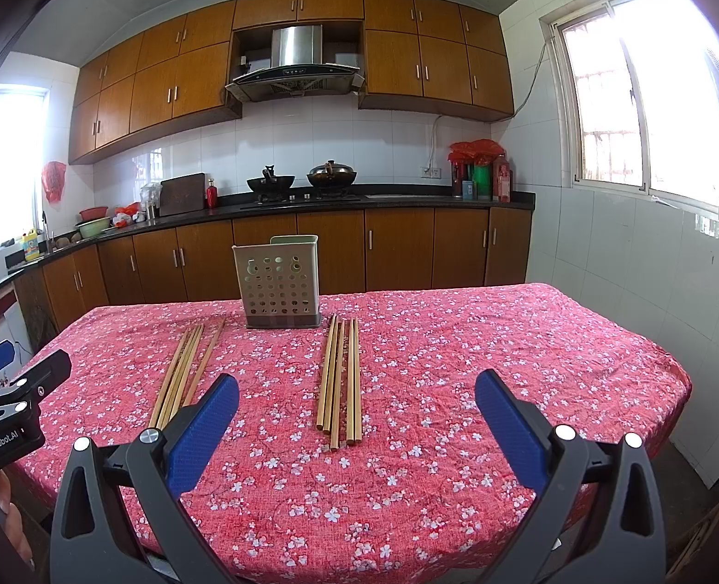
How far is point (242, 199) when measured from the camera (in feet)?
6.415

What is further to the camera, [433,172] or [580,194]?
[433,172]

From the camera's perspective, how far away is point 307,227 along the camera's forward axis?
1.563m

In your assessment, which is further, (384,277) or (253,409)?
(384,277)

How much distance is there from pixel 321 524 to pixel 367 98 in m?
2.075

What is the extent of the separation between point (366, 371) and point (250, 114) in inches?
86.43

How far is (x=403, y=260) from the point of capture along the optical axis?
1700 millimetres

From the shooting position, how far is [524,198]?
5.587ft

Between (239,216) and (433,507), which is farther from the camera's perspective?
(239,216)

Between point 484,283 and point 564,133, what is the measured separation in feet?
3.895

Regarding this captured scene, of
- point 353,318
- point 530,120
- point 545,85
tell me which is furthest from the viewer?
point 530,120

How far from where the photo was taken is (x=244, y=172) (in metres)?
1.912

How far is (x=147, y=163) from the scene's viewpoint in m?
1.745

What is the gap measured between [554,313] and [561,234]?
1320mm

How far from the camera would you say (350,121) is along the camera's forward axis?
74.09 inches

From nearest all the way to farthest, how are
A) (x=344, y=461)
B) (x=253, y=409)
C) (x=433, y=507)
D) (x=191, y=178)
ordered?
1. (x=433, y=507)
2. (x=344, y=461)
3. (x=253, y=409)
4. (x=191, y=178)

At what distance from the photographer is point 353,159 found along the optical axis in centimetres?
198.7

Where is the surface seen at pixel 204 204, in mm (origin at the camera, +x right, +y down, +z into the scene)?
(-1191, -676, 1884)

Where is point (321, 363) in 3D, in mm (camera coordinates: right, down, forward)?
(-51, 96, 375)

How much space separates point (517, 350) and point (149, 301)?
2070 mm

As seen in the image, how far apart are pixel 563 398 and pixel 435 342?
20.9 cm

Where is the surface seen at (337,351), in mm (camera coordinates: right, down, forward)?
(-32, 84, 400)

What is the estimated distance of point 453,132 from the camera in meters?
1.986
